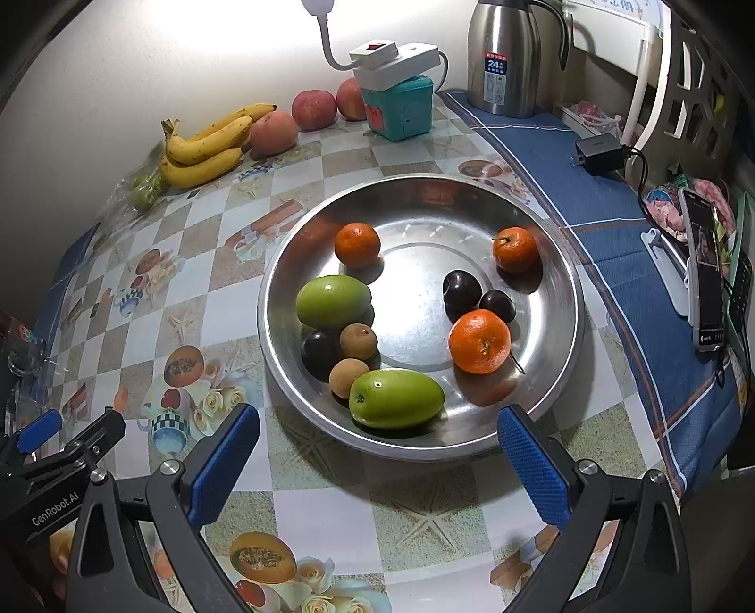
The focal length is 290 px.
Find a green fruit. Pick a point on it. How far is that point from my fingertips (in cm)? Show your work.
Where the fingertips would meet: at (378, 404), depth ≈ 12.9 cm
Green fruit: at (383, 399), depth ≈ 15.2 cm
Forward = object depth − fingertip depth = 15.2 − 12.9 = 2.3 cm
Right of the fingertips ≈ 0.3 cm
Down from the fingertips ≈ 0.4 cm
Total distance = √(forward² + right² + down²) = √(2.3² + 0.3² + 0.4²) = 2.4 cm
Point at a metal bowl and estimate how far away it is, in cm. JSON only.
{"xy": [436, 224], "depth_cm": 24.9}
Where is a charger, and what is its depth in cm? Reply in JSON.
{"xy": [596, 152], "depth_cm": 24.5}
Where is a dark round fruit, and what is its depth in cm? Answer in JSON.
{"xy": [494, 301], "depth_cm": 18.8}
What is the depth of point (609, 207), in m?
0.244
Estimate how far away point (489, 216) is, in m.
0.232
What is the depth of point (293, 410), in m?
0.193
